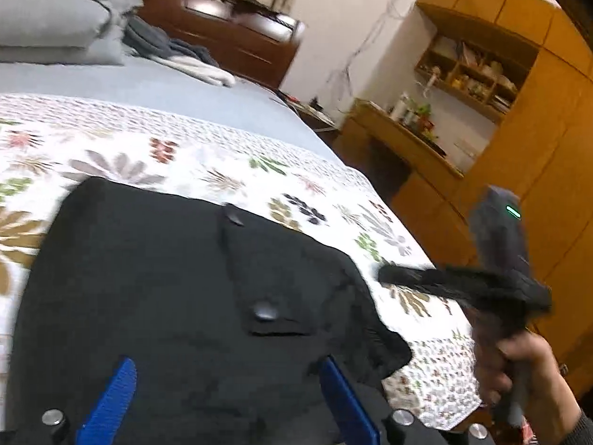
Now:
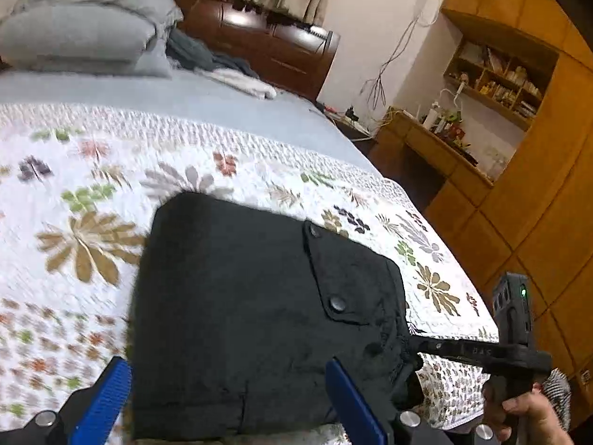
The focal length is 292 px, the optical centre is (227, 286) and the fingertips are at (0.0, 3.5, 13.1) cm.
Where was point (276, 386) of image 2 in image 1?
[163, 435]
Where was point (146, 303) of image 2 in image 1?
[28, 317]
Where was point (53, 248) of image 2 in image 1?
out of view
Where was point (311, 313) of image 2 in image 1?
[224, 327]
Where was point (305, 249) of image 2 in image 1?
[221, 242]
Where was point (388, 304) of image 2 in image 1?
[341, 307]
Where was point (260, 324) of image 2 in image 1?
[154, 346]
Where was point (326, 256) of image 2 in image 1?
[250, 250]
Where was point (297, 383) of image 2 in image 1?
[194, 428]
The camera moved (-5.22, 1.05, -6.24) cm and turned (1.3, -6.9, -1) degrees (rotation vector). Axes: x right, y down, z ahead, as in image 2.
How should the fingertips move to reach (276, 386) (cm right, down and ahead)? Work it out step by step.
In image 1: (163, 435)
Lens distortion: too large to triangulate
Estimated depth ≈ 19.7 cm
Right of the camera ≈ 3.5 cm
Down from the camera ≈ 7.1 cm
From the fingertips = (right, down, depth) − fingertips = (3.5, 7.1, 19.7) − (0.0, 3.5, 13.1) = (3.5, 3.6, 6.6) cm
Would closing now pinch that exact spot? no
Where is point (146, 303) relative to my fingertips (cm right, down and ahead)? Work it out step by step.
In image 1: (28, 317)
Lens distortion: too large to triangulate
Estimated depth ≈ 23.7 cm
Right of the camera ≈ -6.8 cm
Down from the camera ≈ 1.4 cm
From the fingertips = (right, down, depth) − fingertips = (-6.8, 1.4, 23.7) − (0.0, 3.5, 13.1) = (-6.8, -2.1, 10.6) cm
Would closing now pinch that exact spot? no
